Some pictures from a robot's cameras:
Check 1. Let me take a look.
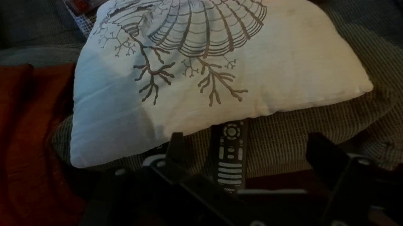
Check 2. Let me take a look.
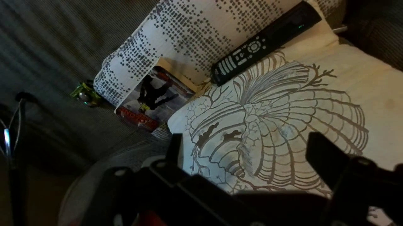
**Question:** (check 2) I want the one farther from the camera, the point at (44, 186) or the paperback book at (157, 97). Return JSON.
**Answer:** {"estimate": "point at (44, 186)"}

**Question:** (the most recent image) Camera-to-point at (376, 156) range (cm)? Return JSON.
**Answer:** {"estimate_cm": 28.7}

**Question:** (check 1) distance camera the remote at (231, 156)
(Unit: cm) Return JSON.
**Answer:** {"estimate_cm": 34.9}

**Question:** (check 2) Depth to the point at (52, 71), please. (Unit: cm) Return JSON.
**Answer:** {"estimate_cm": 68.7}

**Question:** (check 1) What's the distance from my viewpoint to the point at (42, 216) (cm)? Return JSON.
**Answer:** {"estimate_cm": 38.6}

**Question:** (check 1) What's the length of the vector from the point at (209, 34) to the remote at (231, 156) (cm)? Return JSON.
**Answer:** {"estimate_cm": 18.0}

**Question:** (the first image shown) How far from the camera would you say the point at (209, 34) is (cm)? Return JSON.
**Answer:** {"estimate_cm": 30.9}

